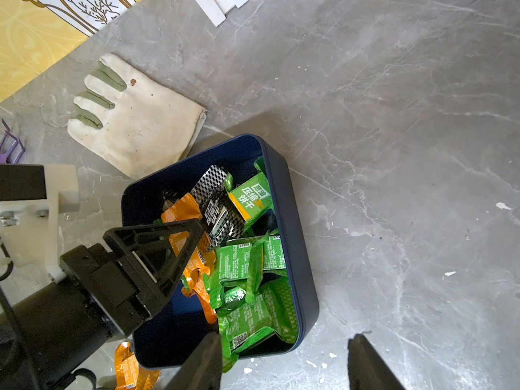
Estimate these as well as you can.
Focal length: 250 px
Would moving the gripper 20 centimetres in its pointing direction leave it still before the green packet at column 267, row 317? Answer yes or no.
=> no
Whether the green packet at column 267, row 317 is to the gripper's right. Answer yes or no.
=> no
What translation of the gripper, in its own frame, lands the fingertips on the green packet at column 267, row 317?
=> 1.2 centimetres left / 9.2 centimetres down / 9.2 centimetres forward
